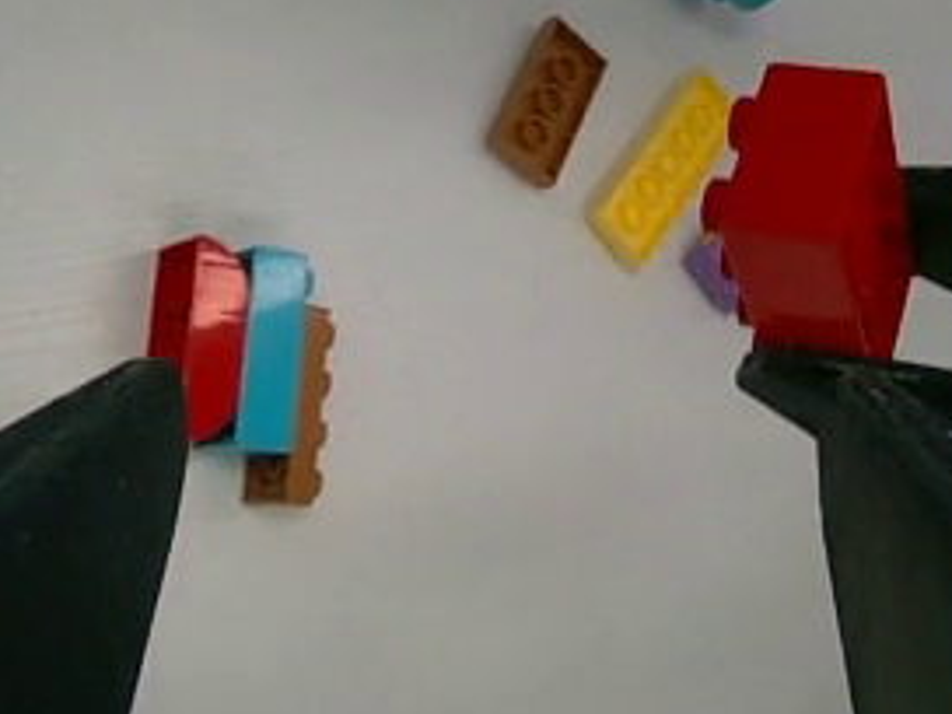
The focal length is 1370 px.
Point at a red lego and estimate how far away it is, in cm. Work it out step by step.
Pixel: (810, 215)
Edges: (796, 344), (823, 68)
Apparent size = √((823 - 796)² + (344 - 68)²) = 277 px
Real size ≈ 4.4 cm
Depth = focal length · real size / apparent size = 1370 · 4.4 / 277 = 21.8 cm
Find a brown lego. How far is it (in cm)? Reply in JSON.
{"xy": [561, 75], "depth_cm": 54.7}
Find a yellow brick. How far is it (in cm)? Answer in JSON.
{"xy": [670, 162], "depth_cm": 57.9}
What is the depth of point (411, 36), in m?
0.515
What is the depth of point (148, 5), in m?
0.450
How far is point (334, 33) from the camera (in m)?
0.494
